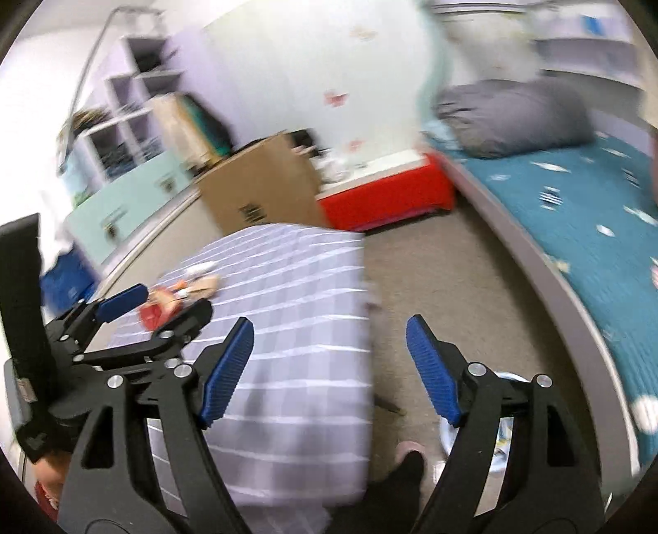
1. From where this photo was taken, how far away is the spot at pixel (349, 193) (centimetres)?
144.9 centimetres.
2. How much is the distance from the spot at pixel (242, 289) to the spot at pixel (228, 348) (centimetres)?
27.4 centimetres.
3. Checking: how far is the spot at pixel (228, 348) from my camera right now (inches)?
3.5 inches.
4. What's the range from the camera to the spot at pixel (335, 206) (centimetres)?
150.1 centimetres.
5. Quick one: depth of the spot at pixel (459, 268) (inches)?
44.4 inches.
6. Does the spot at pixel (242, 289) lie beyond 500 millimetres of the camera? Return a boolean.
False
